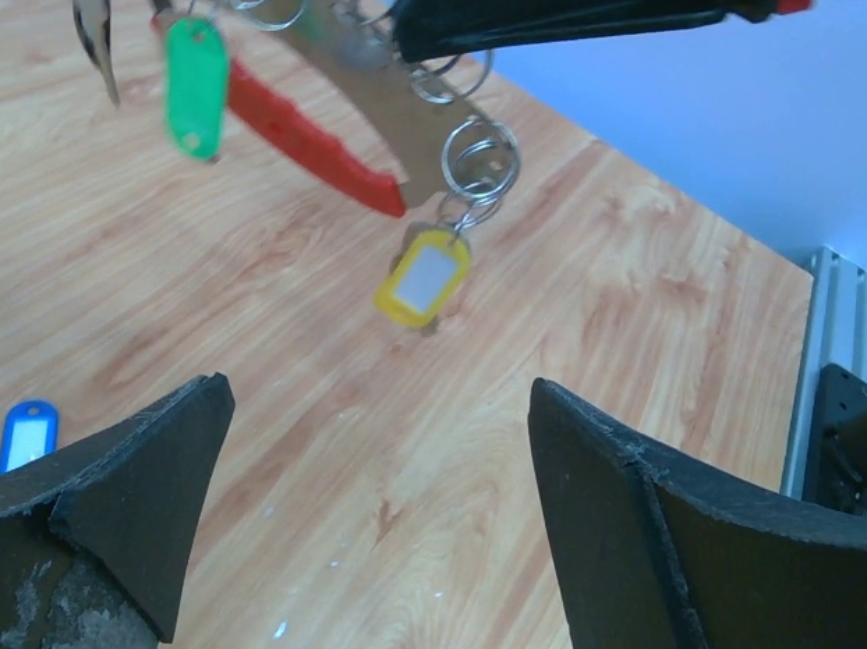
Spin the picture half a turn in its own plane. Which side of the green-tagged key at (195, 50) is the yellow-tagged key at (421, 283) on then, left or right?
left
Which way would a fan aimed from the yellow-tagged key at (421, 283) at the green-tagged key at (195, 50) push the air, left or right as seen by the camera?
left
